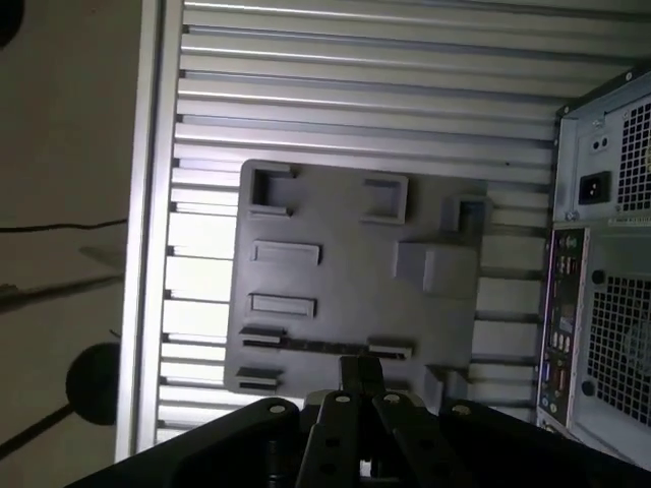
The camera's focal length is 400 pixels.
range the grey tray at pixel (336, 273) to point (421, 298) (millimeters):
78
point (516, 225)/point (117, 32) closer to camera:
point (516, 225)
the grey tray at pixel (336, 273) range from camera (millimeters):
352
